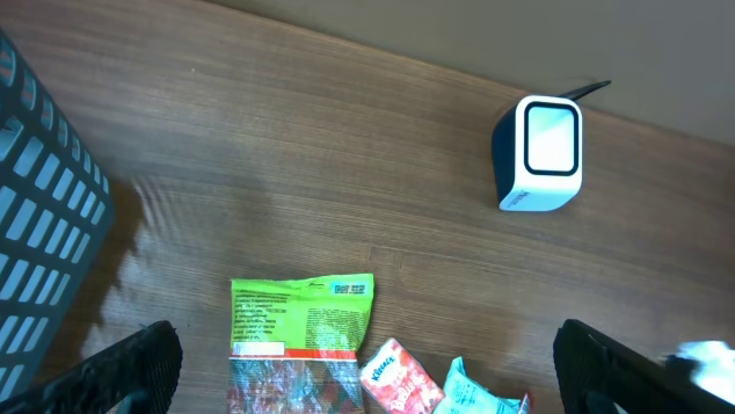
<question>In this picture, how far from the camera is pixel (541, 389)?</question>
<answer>16.1 inches</answer>
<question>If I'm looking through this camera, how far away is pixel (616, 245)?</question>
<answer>19.4 inches</answer>
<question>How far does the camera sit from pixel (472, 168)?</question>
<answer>19.3 inches</answer>
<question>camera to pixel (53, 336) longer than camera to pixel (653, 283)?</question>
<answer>no</answer>
